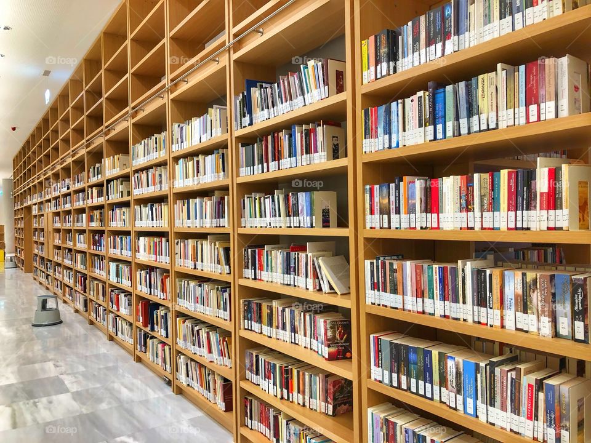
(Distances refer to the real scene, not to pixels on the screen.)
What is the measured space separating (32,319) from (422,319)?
754 centimetres

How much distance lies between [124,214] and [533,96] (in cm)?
514

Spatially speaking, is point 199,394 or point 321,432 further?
point 199,394

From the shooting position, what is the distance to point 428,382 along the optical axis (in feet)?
6.10

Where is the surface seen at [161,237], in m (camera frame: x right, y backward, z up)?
(-1.47, -4.77, -0.17)

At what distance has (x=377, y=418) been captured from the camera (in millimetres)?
2057

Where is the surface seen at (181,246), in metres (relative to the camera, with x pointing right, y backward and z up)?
(-1.06, -4.06, -0.23)

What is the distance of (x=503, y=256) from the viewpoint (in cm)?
209

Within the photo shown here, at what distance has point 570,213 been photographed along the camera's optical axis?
55.4 inches

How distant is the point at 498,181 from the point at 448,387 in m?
0.86

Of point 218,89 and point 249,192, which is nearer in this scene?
point 249,192

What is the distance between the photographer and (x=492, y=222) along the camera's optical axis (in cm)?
163

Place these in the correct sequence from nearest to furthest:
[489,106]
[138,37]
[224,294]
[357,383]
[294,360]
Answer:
[489,106] < [357,383] < [294,360] < [224,294] < [138,37]

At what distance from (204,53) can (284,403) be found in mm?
2659

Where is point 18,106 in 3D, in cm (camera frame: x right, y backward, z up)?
(-605, -947, 252)

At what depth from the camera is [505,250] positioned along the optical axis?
2.11 meters

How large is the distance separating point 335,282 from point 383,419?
2.31 feet

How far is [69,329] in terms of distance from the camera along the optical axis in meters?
6.66

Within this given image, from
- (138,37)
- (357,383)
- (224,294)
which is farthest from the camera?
(138,37)

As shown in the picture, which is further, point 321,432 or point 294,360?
point 294,360

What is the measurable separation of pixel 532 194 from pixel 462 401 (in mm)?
860

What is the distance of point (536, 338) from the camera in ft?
4.83

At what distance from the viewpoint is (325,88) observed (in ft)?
7.86
